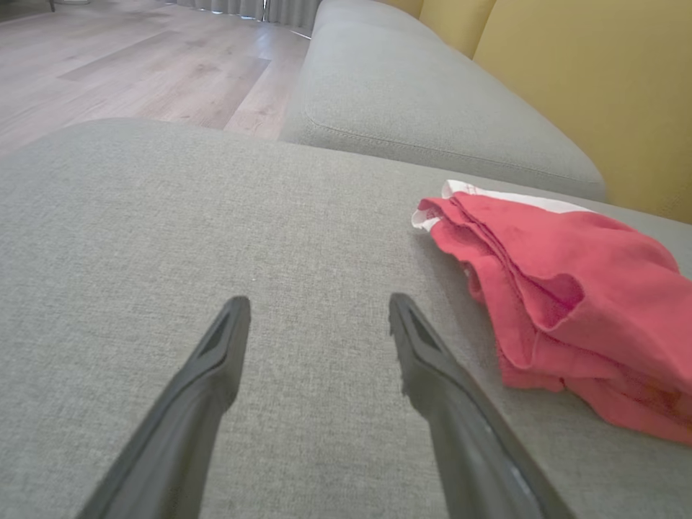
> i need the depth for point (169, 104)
~131.2 centimetres.
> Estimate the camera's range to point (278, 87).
~174.5 centimetres.
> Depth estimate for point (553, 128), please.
~72.6 centimetres.
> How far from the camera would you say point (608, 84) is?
~72.2 centimetres.
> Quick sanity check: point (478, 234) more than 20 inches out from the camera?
No.
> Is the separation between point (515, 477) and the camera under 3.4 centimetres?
No.
